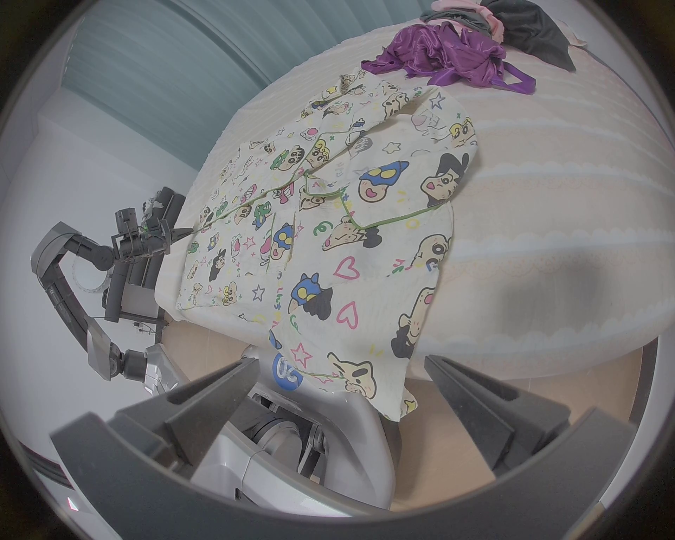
Relative to the camera, is the spot at pixel x=400, y=203 nearer than the spot at pixel x=460, y=256?
no
Let me know the depth of the spot at pixel x=223, y=209. (in meters) No need to be exact.
Depth: 0.38 m.
What distance is there between the spot at pixel x=370, y=265 and the spot at pixel x=223, y=209 (meters)? No need to be exact.
It's about 0.40 m.
